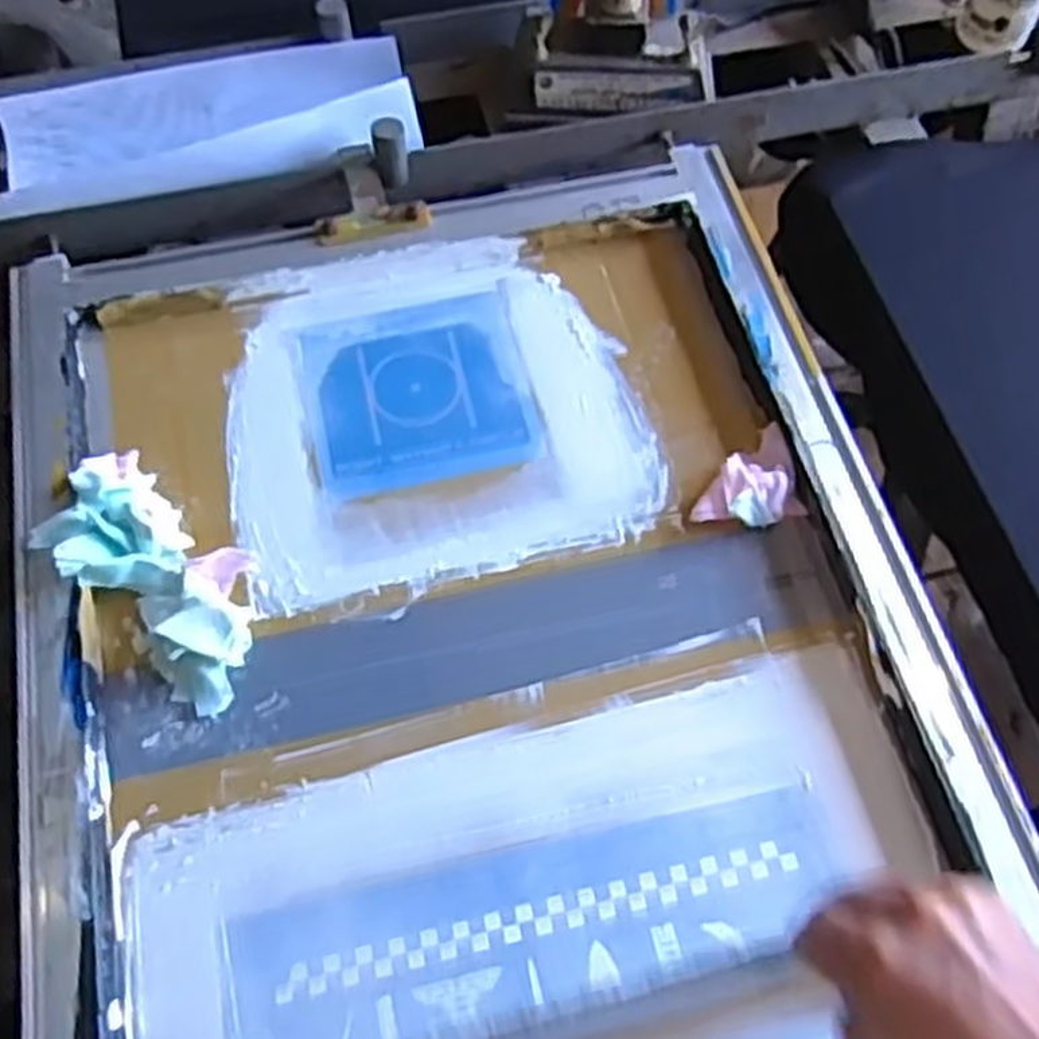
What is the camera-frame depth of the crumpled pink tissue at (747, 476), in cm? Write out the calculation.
Edges: (689, 512), (806, 513)
True size across the line of sight ≈ 7.5 cm
Size in pixels = √((806 - 689)² + (513 - 512)²) = 117 px
Focal length ≈ 1080 px
Depth = focal length · true size / size in pixels = 1080 · 7.5 / 117 = 69.2 cm
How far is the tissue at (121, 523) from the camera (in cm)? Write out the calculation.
Edges: (29, 539), (193, 539)
True size across the line of sight ≈ 10.3 cm
Size in pixels = 193 - 29 = 164 px
Depth = focal length · true size / size in pixels = 1080 · 10.3 / 164 = 67.8 cm
